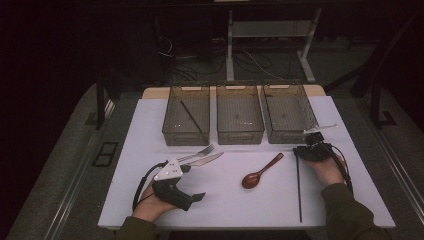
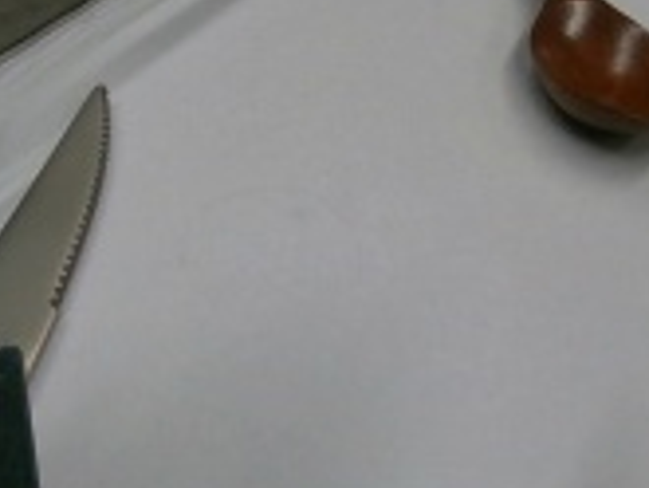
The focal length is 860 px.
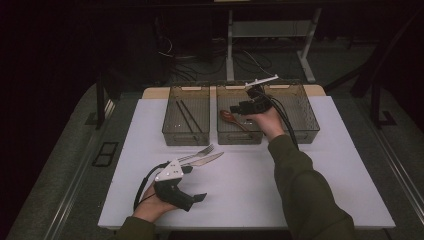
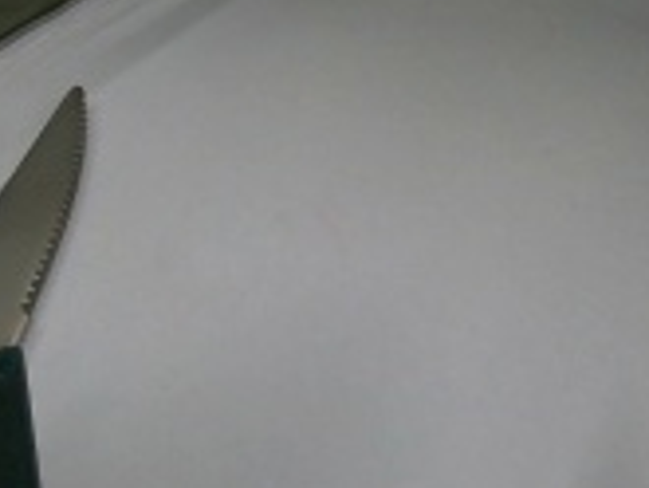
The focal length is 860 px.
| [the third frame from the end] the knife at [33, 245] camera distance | 7.4 in |
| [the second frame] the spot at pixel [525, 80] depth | 9.6 in |
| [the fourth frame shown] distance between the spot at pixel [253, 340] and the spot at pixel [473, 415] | 1.8 in |
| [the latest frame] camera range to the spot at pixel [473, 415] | 6.3 in |
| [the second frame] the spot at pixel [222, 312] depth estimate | 7.1 in |
